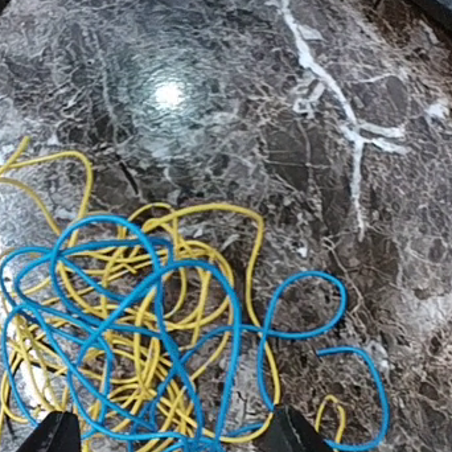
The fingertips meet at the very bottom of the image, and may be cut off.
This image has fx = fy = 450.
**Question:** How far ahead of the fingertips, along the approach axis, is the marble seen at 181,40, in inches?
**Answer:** 6.6 in

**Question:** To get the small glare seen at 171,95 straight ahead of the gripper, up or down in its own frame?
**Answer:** up

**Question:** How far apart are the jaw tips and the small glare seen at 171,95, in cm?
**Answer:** 15.4 cm

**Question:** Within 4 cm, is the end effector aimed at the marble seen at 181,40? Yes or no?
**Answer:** no

